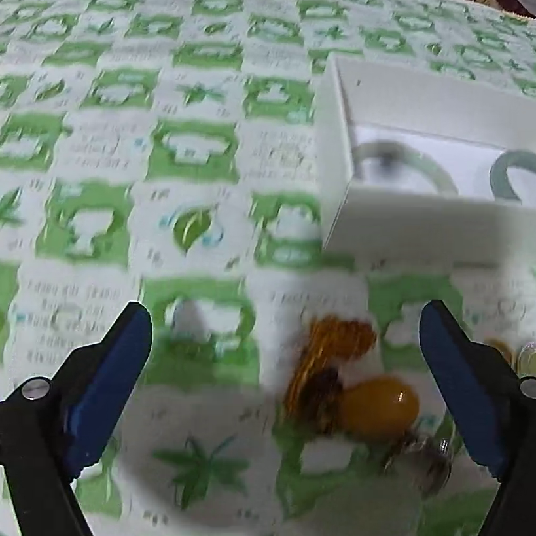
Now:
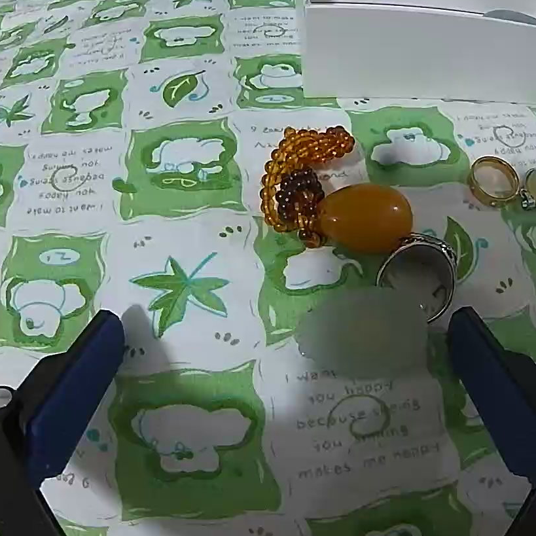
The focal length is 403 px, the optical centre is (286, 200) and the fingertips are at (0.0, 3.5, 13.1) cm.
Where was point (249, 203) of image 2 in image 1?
[266, 385]
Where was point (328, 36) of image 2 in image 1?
[363, 212]
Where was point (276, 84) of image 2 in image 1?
[293, 235]
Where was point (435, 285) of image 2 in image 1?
[430, 463]
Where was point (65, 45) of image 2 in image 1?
[61, 128]
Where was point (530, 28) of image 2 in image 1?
out of view
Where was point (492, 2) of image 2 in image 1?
[508, 140]
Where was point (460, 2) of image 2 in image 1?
[478, 134]
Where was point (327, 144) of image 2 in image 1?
[350, 337]
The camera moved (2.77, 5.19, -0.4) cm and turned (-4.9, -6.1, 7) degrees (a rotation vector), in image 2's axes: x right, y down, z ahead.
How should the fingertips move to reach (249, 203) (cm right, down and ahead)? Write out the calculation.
Same point in image 1: (266, 385)
Lens distortion: too large to triangulate
Estimated depth ≈ 13.9 cm
Right of the camera = (x − centre x) × depth / focal length = (249 − 286) × 13.9 / 403 = -1.3 cm
Down from the camera = (y − centre y) × depth / focal length = (203 − 200) × 13.9 / 403 = 0.1 cm
Offset = (right, down, depth) − fingertips = (-1.3, 0.1, 13.9) − (0.0, 3.5, 13.1) = (-1.3, -3.4, 0.8) cm
Between the fingers? no
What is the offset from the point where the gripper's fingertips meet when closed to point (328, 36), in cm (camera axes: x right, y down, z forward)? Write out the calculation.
Same point in image 1: (363, 212)
Lens distortion: too large to triangulate
Estimated depth ≈ 14.9 cm
Right of the camera ≈ 1.7 cm
Down from the camera ≈ -6.5 cm
Offset = (right, down, depth) − fingertips = (1.7, -6.5, 14.9) − (0.0, 3.5, 13.1) = (1.7, -10.0, 1.8) cm
Between the fingers? no
